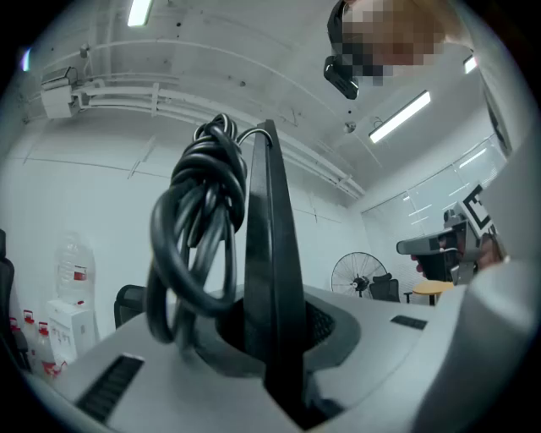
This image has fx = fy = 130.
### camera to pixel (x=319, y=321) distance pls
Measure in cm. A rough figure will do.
about 6 centimetres

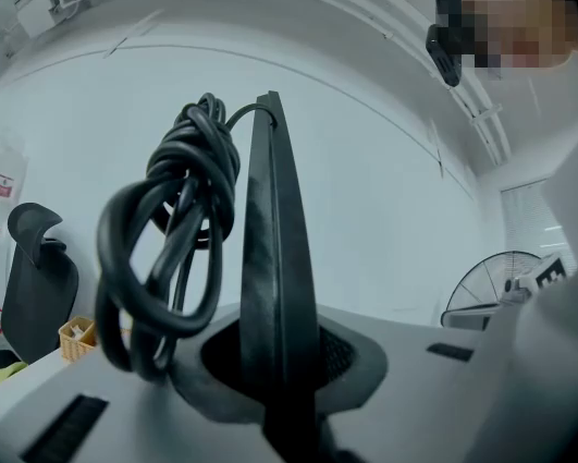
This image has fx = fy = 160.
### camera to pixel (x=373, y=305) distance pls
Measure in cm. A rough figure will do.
about 61 centimetres

